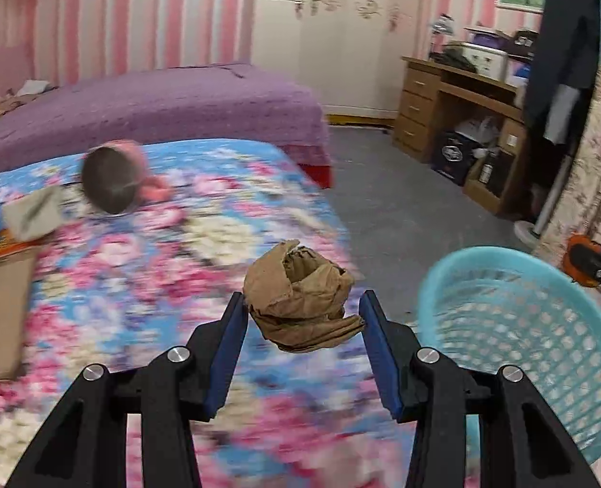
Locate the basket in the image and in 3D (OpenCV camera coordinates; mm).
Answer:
(528, 338), at (287, 125, 280)

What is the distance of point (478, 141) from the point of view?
5.219 ft

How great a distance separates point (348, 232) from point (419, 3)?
256.2cm

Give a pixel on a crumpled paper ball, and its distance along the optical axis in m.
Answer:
(299, 302), 0.108 m

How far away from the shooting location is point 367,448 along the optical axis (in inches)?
5.03

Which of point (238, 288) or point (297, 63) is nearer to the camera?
point (238, 288)

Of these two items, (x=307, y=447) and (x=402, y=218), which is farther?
(x=402, y=218)

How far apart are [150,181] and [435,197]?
1550mm

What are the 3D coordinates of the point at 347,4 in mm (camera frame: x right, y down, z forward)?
(390, -1984, 1853)

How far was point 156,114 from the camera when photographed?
0.806m

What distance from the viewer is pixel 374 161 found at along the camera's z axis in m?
1.869

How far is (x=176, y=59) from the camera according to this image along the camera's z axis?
2.192 meters

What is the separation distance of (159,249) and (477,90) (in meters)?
1.972

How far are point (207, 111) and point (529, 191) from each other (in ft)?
5.756

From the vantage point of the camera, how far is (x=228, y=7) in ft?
6.701

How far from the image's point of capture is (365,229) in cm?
121.6

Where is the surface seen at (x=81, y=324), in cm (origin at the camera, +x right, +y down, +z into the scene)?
(-15.8, 6.1, 16.6)

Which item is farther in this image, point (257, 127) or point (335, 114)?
point (335, 114)

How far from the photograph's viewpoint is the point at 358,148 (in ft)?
6.683
